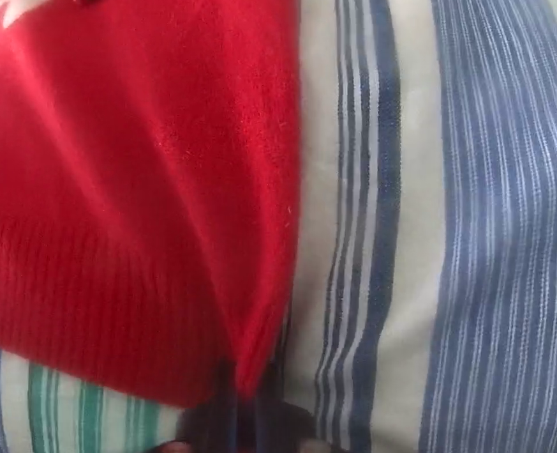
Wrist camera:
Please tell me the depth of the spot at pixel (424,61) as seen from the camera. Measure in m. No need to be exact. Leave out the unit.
0.11

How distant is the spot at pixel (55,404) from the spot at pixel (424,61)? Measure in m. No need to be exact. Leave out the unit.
0.16

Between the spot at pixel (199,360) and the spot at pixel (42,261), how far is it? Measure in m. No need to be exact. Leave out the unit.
0.06

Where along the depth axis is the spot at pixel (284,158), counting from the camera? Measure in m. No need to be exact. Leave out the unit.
0.11

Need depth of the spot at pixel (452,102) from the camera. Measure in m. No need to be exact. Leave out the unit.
0.10

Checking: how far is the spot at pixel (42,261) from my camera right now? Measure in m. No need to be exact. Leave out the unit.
0.11

